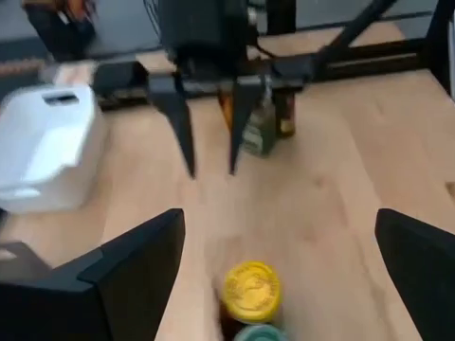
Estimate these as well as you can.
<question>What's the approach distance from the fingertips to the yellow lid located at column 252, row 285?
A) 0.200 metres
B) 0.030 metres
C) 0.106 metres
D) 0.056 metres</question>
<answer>C</answer>
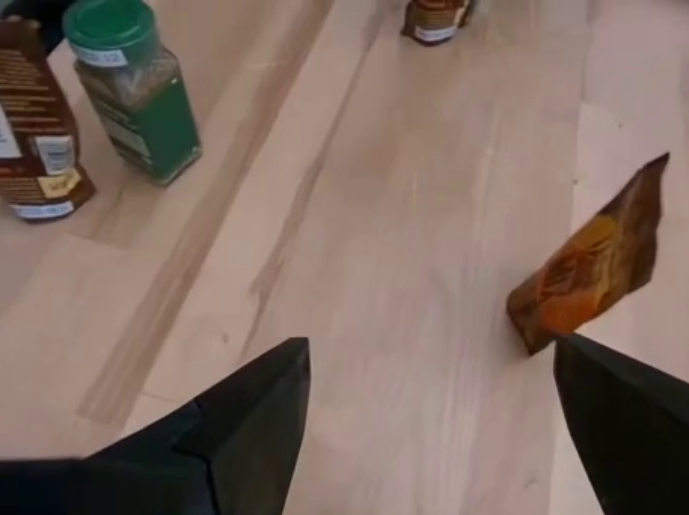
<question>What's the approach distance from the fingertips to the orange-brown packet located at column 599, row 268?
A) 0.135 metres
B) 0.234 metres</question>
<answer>A</answer>
